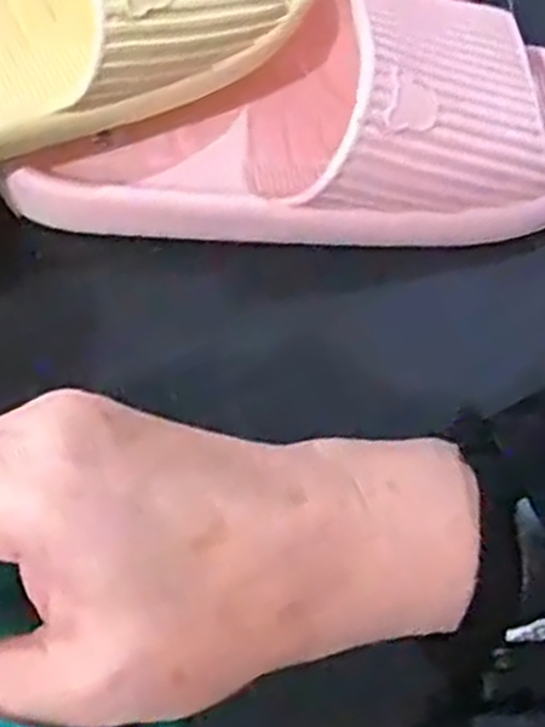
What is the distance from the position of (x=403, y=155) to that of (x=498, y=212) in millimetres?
51

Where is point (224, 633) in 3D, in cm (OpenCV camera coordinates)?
(-1.1, 5.7, 20.7)

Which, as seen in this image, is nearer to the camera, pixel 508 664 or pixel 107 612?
pixel 107 612

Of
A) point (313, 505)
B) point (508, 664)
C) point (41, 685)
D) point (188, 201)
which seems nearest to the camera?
point (41, 685)

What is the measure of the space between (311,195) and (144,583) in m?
0.190

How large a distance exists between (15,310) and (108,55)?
118mm

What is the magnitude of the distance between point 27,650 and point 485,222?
0.248 metres

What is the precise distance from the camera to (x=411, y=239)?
14.66 inches

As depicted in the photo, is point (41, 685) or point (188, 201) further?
point (188, 201)

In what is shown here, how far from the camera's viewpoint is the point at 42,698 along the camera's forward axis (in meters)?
0.196

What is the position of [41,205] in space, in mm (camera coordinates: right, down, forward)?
(-89, -61, 356)

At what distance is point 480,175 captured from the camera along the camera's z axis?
359 mm

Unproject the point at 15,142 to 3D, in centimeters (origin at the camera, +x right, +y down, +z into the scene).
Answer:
(-9.2, -7.9, 32.7)

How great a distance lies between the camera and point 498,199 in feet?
1.207

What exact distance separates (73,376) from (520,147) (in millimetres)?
195

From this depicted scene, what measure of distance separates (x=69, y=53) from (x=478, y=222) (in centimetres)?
16.9

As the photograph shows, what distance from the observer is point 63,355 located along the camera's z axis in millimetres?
379

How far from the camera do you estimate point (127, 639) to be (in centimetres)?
20.1

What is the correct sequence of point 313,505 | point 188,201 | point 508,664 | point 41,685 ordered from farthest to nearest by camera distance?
point 188,201
point 508,664
point 313,505
point 41,685

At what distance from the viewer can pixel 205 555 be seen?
0.671 feet

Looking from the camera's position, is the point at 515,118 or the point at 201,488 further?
the point at 515,118

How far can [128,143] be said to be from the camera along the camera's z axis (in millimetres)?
377

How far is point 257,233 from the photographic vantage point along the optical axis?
361 mm
